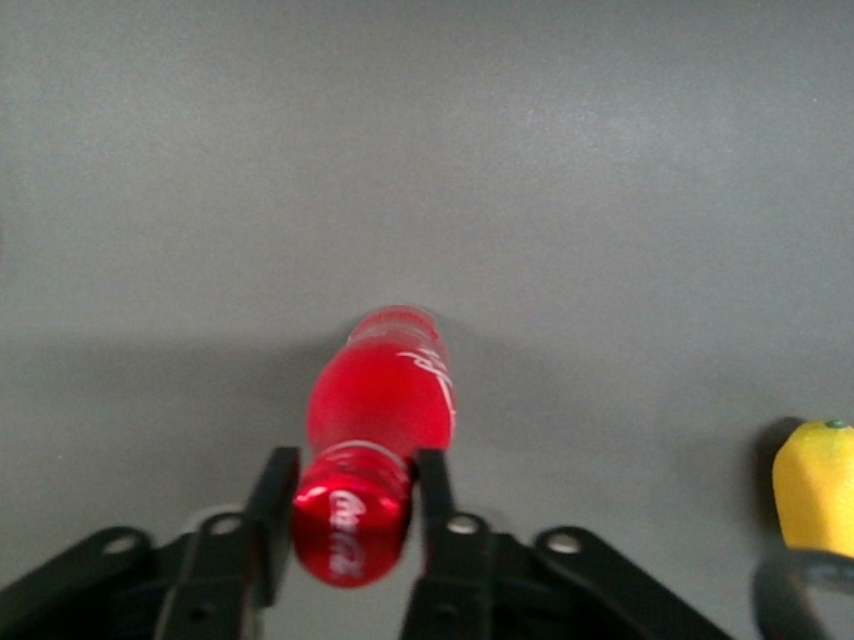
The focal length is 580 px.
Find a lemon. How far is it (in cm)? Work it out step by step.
Pixel: (813, 472)
Endpoints: (813, 421), (813, 548)
Size in pixels = 548 - 421 = 127 px
Real size ≈ 5.9 cm
Depth = focal length * real size / size in pixels = 580 * 5.9 / 127 = 26.9 cm
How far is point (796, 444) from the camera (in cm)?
27.8
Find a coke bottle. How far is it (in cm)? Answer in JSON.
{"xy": [383, 395], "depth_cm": 16.9}
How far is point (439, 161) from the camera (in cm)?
29.7
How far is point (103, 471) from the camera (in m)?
0.323
